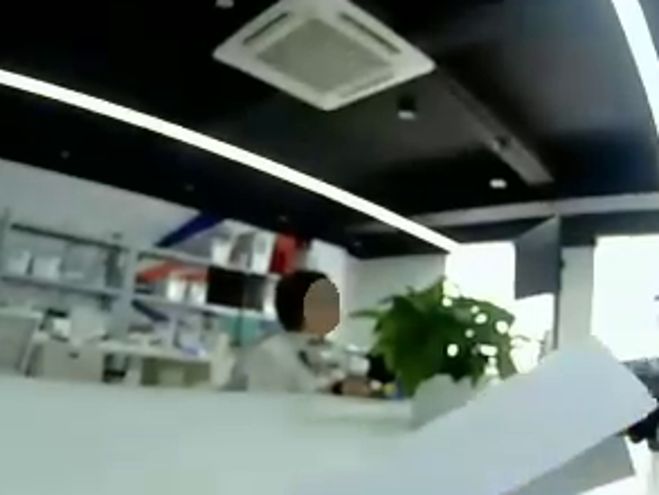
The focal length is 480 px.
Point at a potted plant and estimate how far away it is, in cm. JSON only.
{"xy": [439, 343], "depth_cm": 92.0}
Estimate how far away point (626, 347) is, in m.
4.69
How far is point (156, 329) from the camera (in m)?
5.37
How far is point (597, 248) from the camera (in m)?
5.22
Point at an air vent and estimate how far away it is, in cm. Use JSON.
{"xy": [316, 46], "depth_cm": 231.2}
